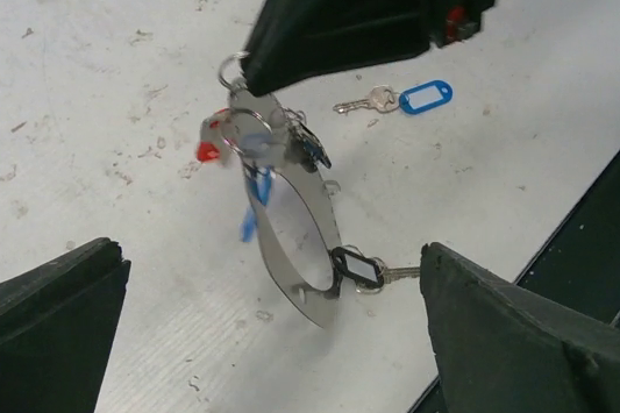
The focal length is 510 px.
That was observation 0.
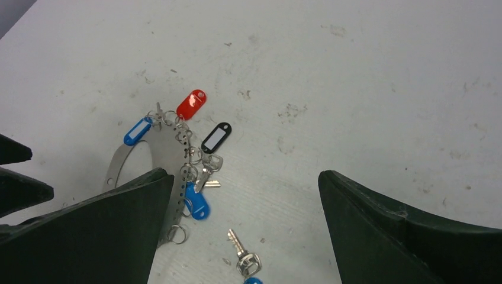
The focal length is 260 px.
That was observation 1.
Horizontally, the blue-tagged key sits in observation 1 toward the left.
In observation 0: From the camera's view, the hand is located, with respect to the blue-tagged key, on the left.
